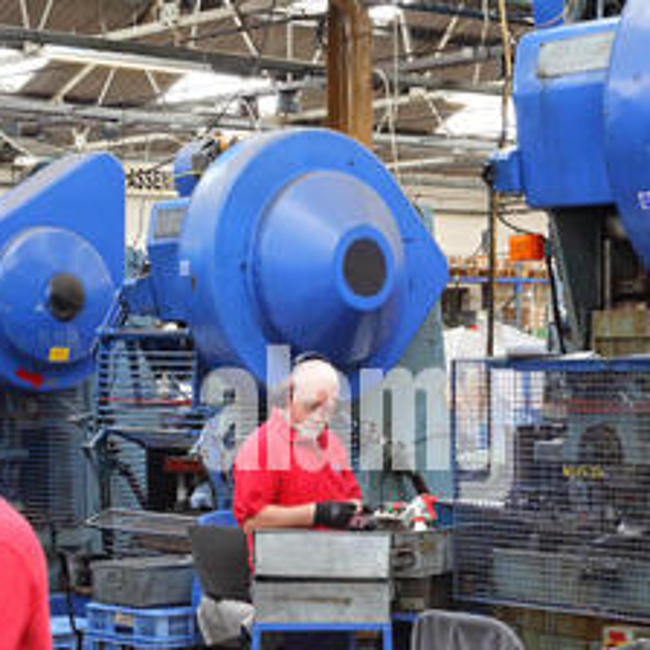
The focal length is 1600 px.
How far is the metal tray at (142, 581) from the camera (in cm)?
567.2
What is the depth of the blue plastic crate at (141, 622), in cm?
564.1
